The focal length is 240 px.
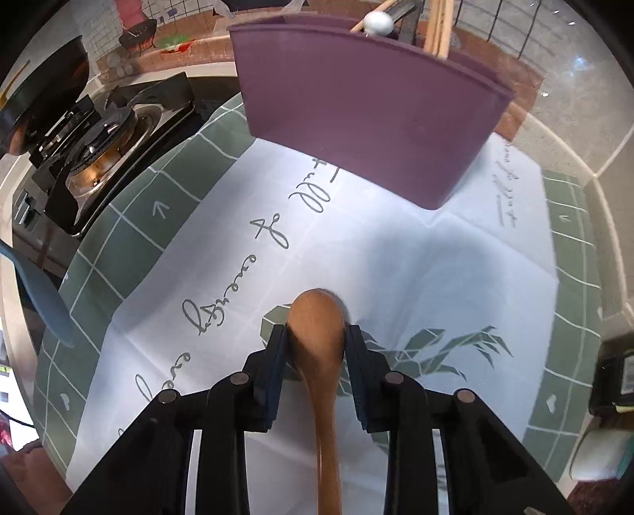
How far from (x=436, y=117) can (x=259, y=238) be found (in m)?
0.128

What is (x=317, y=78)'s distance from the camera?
4.48 inches

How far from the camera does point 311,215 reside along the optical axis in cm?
15.8

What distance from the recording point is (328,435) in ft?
0.331

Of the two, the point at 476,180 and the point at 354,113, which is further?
the point at 476,180

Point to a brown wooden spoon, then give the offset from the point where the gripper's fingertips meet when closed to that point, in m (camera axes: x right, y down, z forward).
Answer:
(319,337), offset (0.000, -0.004, -0.017)

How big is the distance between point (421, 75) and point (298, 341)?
0.478ft

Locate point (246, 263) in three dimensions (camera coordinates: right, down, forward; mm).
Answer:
(-43, -3, 146)

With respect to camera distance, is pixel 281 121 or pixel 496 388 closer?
pixel 496 388

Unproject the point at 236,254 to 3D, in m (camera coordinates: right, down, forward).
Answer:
(-0.050, -0.009, 0.148)

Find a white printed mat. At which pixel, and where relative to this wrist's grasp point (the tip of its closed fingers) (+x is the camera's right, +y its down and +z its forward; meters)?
(396, 253), offset (0.049, -0.046, 0.018)

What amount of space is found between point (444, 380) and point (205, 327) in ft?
0.471

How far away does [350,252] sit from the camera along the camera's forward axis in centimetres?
14.8

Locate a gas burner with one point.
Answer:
(99, 150)

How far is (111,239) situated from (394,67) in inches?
8.53

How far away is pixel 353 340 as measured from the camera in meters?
0.104

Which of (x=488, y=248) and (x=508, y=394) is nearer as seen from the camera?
(x=508, y=394)

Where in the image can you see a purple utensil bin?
(365,111)

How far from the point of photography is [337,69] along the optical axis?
0.336ft

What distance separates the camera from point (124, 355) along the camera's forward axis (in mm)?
115

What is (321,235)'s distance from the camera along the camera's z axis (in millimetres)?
152
